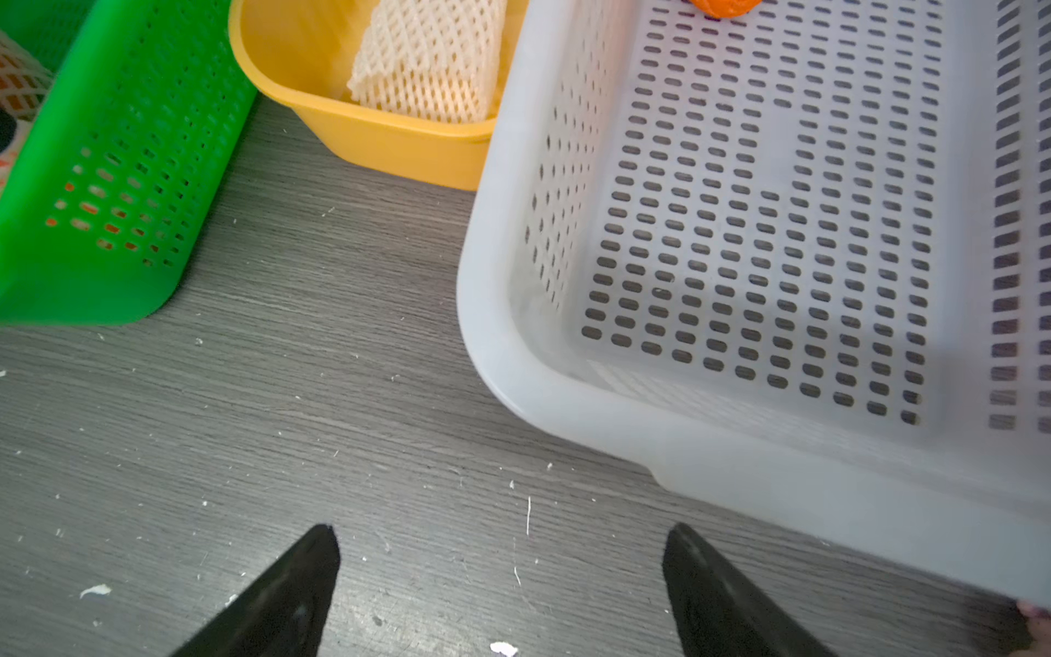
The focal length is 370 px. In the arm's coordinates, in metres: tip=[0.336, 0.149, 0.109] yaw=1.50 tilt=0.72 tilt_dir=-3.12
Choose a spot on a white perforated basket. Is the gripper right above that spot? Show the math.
White perforated basket: pixel (753, 288)
Going straight down, the gripper lands at: (523, 488)
Error right in the picture ≈ 0.124 m
Error up in the picture ≈ 0.097 m
Picture right, in the arm's axes = (cos(yaw), sin(yaw)) = (cos(1.50), sin(1.50)) = (0.071, 0.997)
Picture up, in the arm's axes = (-sin(yaw), cos(yaw)) = (-0.997, 0.071)
Move = error right × picture right + error up × picture up = 0.124 × (0.071, 0.997) + 0.097 × (-0.997, 0.071) = (-0.088, 0.131) m
New position = tip + move = (0.336, 0.149) + (-0.088, 0.131) = (0.248, 0.280) m
Distance to move = √((-0.088)² + 0.131²) = 0.158 m
Lined up (within 0.02 m)? 0.158 ≥ 0.02, so no
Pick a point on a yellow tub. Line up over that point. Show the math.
Yellow tub: pixel (293, 39)
Going straight down, the gripper lands at: (523, 488)
Error right in the picture ≈ -0.124 m
Error up in the picture ≈ 0.219 m
Picture right, in the arm's axes = (cos(yaw), sin(yaw)) = (cos(1.50), sin(1.50)) = (0.071, 0.997)
Picture up, in the arm's axes = (-sin(yaw), cos(yaw)) = (-0.997, 0.071)
Move = error right × picture right + error up × picture up = -0.124 × (0.071, 0.997) + 0.219 × (-0.997, 0.071) = (-0.227, -0.108) m
New position = tip + move = (0.336, 0.149) + (-0.227, -0.108) = (0.109, 0.041) m
Distance to move = √((-0.227)² + (-0.108)²) = 0.251 m
Already lined up (within 0.02 m)? 0.251 ≥ 0.02, so no
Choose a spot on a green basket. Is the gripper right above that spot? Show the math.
Green basket: pixel (140, 121)
Going straight down, the gripper lands at: (523, 488)
Error right in the picture ≈ -0.167 m
Error up in the picture ≈ 0.149 m
Picture right, in the arm's axes = (cos(yaw), sin(yaw)) = (cos(1.50), sin(1.50)) = (0.071, 0.997)
Picture up, in the arm's axes = (-sin(yaw), cos(yaw)) = (-0.997, 0.071)
Move = error right × picture right + error up × picture up = -0.167 × (0.071, 0.997) + 0.149 × (-0.997, 0.071) = (-0.160, -0.156) m
New position = tip + move = (0.336, 0.149) + (-0.160, -0.156) = (0.176, -0.007) m
Distance to move = √((-0.160)² + (-0.156)²) = 0.223 m
Lined up (within 0.02 m)? 0.223 ≥ 0.02, so no
